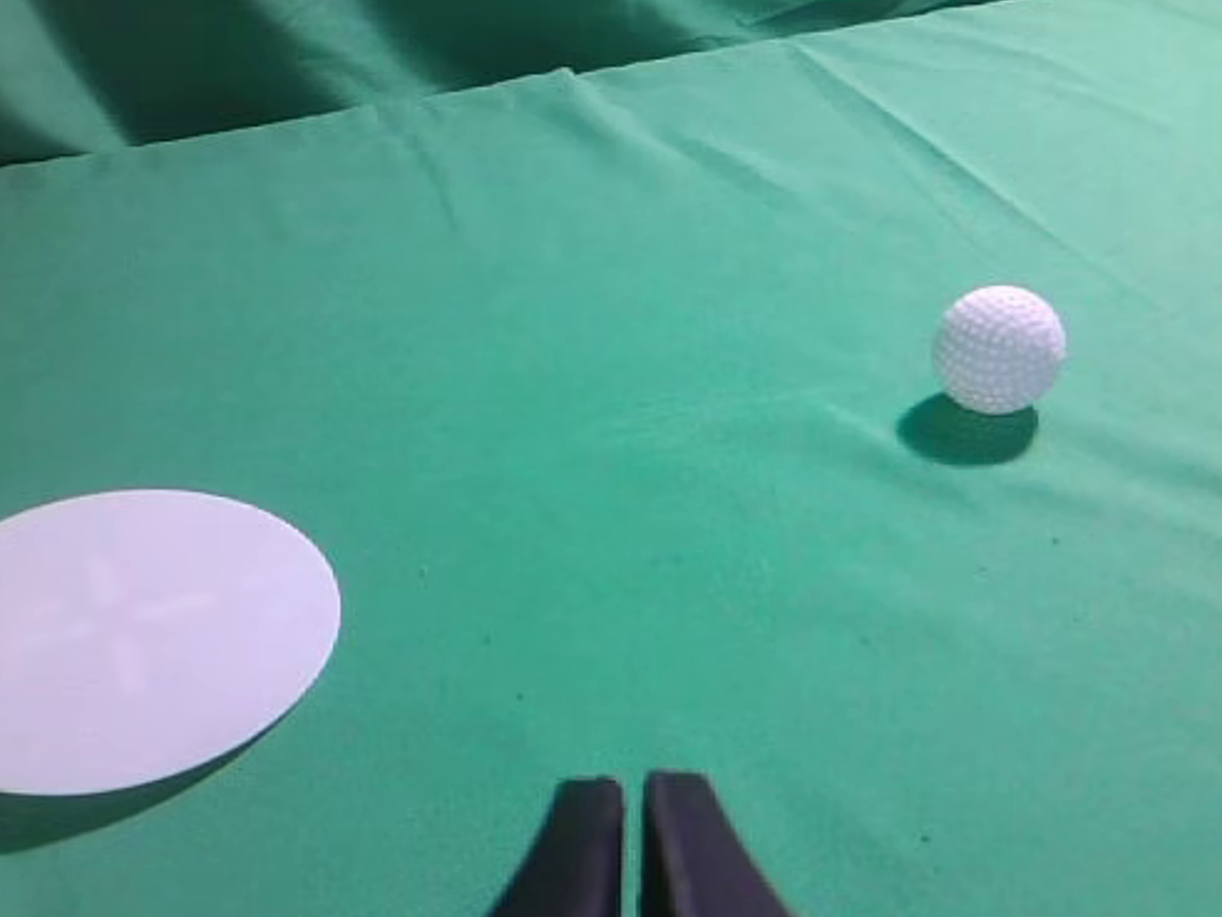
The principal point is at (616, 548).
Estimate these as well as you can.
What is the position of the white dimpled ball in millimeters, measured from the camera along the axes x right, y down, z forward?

(115, -62, 369)

